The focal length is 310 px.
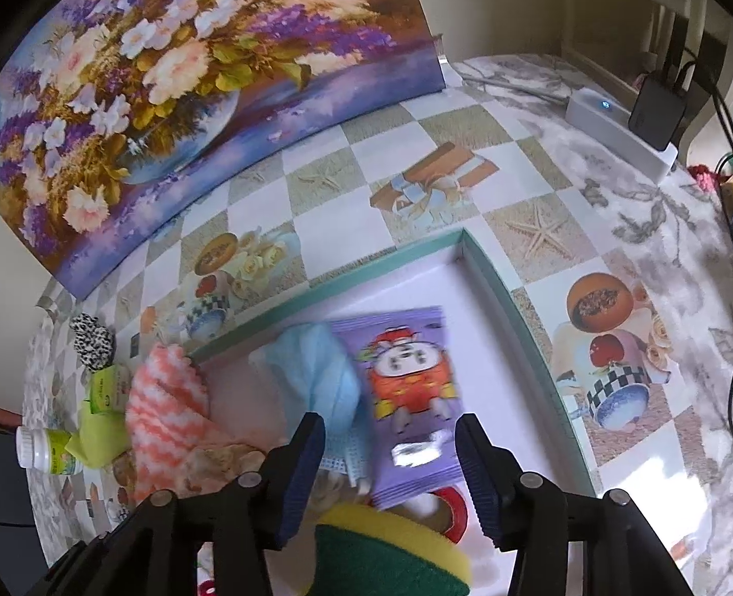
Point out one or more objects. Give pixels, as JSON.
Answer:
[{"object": "red tape ring", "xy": [455, 508]}]

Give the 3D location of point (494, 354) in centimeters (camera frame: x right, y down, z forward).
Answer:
(7.3, 3.2, 16.7)

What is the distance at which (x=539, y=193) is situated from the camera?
0.667 feet

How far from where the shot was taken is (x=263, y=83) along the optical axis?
0.810 ft

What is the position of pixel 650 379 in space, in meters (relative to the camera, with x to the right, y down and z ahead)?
(0.179, 0.045, 0.131)

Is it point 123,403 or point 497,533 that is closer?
point 497,533

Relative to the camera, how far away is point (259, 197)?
27.9 centimetres

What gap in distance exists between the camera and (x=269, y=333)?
197 millimetres

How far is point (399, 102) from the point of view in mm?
285

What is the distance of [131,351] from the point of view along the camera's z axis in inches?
10.35

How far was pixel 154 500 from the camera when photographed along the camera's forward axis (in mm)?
59

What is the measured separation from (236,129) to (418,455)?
1.090 ft

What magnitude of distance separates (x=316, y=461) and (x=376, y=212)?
0.181 m

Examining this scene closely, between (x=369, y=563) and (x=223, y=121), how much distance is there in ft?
1.223

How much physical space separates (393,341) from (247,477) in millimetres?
108

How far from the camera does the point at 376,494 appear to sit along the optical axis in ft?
0.436

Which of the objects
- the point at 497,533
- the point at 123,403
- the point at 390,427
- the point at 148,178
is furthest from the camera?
the point at 148,178

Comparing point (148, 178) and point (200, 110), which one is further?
point (148, 178)
